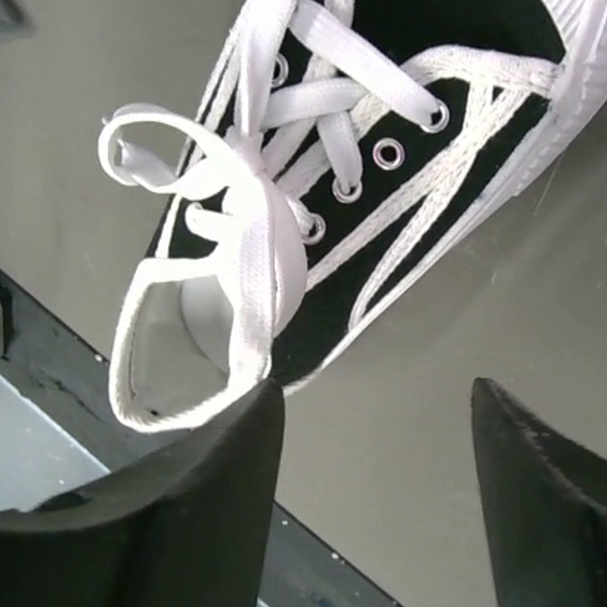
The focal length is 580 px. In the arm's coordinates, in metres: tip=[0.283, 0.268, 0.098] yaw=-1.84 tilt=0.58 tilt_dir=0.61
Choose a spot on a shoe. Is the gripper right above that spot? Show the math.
Shoe: pixel (393, 92)
Spot straight below the gripper: (482, 266)
Offset right in the image: about -0.011 m
Offset up in the image: about 0.069 m
Image right, in the arm's axes = (cos(yaw), sin(yaw)) = (cos(-1.84), sin(-1.84)) = (-0.266, -0.964)
Image up, in the arm's axes = (-sin(yaw), cos(yaw)) = (0.964, -0.266)
Move = offset right * image right + offset up * image up = -0.011 * (-0.266, -0.964) + 0.069 * (0.964, -0.266) = (0.069, -0.008) m
Target = tip + move = (0.283, 0.268) + (0.069, -0.008) = (0.352, 0.260) m
Distance to move = sqrt(0.069^2 + (-0.008)^2) = 0.069 m
Lined up (within 0.02 m)? 0.069 >= 0.02, so no
